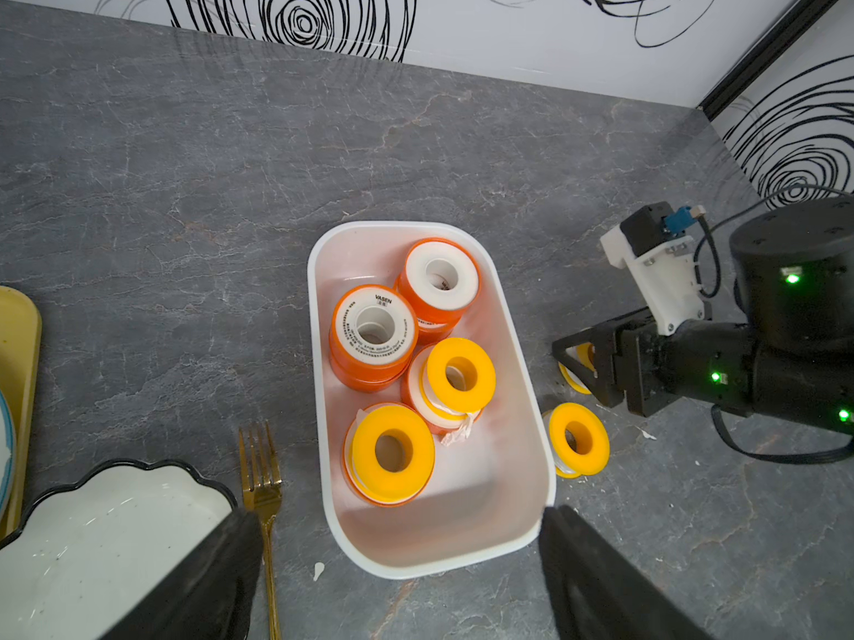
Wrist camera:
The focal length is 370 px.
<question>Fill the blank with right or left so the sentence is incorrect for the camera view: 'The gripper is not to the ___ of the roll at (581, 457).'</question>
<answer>Left.</answer>
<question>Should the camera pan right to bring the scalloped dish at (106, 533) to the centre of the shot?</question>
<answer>No.</answer>
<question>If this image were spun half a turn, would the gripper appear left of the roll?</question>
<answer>No.</answer>
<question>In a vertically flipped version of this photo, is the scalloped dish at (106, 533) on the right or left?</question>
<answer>Left.</answer>
